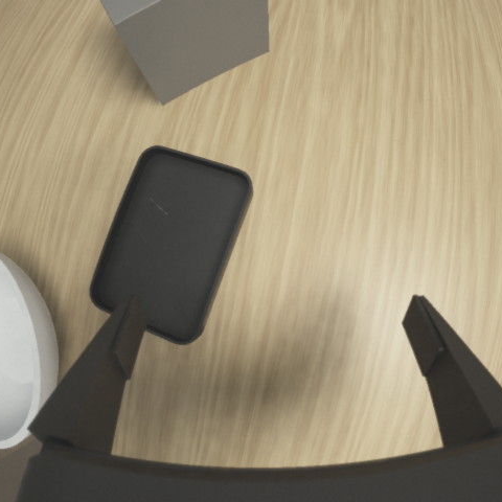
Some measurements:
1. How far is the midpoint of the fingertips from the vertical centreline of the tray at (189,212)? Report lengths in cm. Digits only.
6.9
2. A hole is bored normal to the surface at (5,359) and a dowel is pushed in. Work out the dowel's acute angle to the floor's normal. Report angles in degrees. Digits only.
0
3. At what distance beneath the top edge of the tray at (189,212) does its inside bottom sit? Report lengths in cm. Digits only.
0.9
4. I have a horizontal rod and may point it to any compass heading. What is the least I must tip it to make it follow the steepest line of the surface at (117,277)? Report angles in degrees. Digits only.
0
